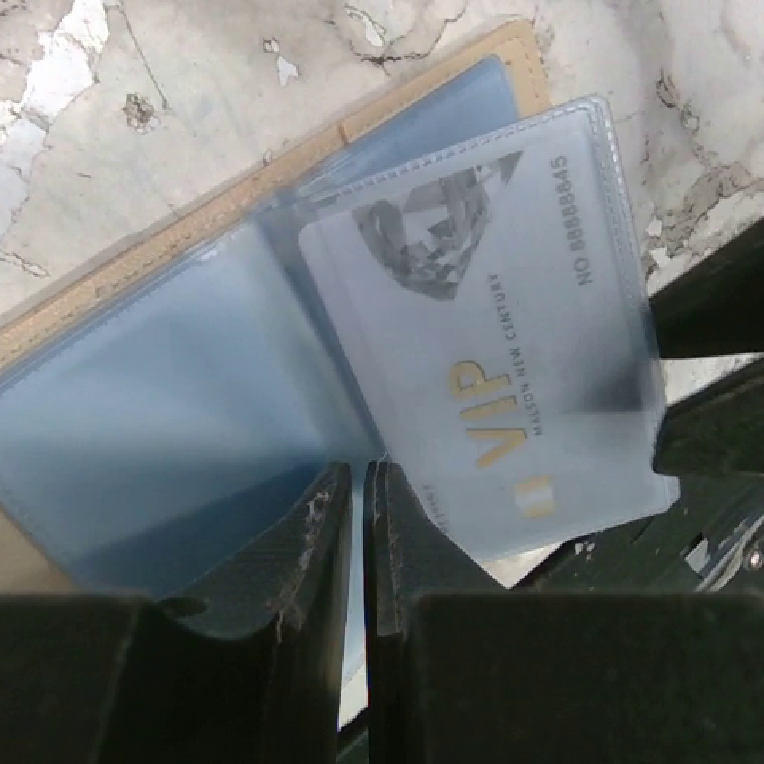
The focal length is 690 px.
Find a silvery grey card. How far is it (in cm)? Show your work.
Position in the image: (471, 258)
Edge pixels: (365, 401), (645, 296)
Size in pixels = √((645 - 365)² + (401 - 296)²) = 299 px
Real size ≈ 5.9 cm
Depth = focal length × real size / size in pixels = 690 × 5.9 / 299 = 13.6 cm
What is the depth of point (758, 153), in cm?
25.7
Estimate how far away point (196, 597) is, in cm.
7.7
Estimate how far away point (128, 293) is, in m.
0.120
